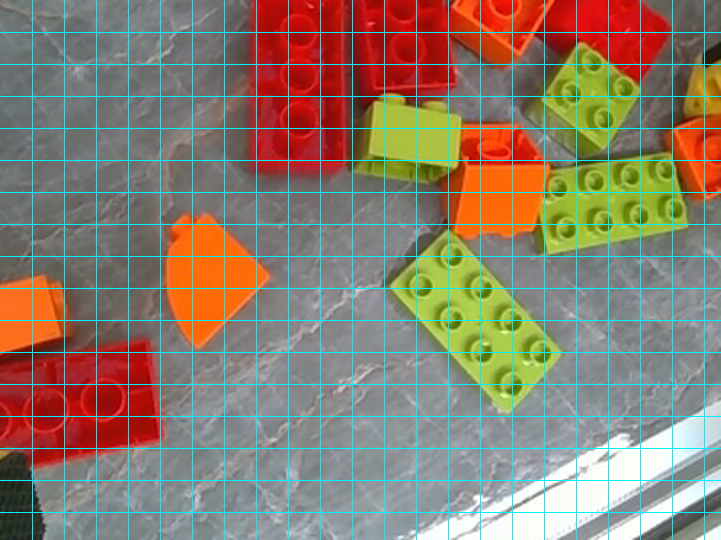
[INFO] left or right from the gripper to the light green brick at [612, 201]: Right
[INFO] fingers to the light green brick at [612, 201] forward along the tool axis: 21 cm
